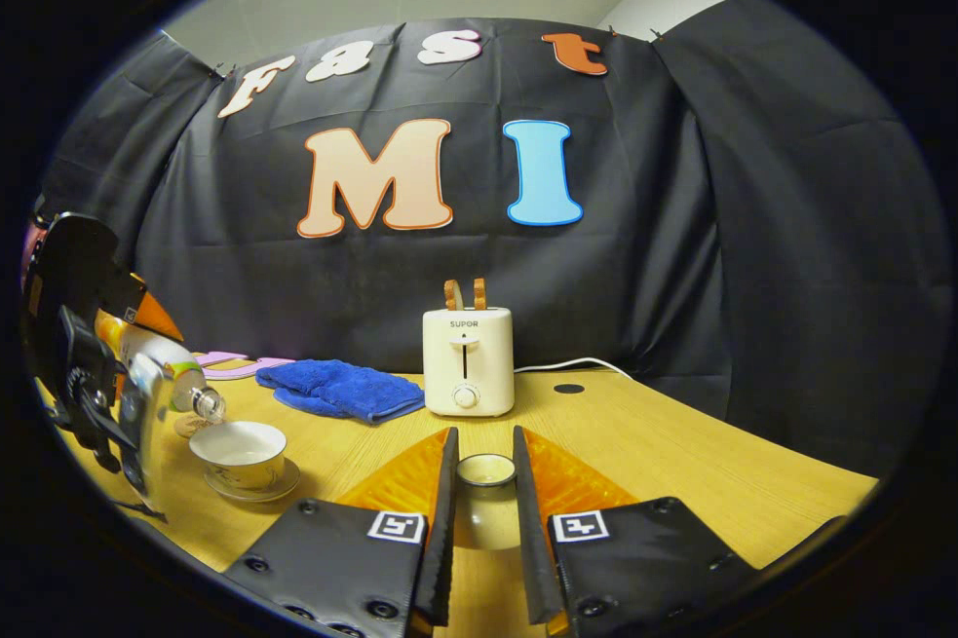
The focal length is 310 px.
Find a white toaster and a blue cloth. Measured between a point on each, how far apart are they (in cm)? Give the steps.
White toaster: pixel (469, 334), depth ~ 42.5 cm
Blue cloth: pixel (329, 388), depth ~ 46.0 cm
Gap across the image ~ 26.7 cm
Depth gap = 46.0 - 42.5 = 3.5 cm
Total distance = sqrt(gap across the image**2 + depth gap**2) = sqrt(26.7**2 + 3.5**2) = 26.9 cm
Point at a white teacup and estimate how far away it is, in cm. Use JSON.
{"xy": [251, 466], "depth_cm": 15.1}
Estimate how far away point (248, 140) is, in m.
0.674
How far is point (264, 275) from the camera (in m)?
0.707
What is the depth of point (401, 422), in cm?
41.9
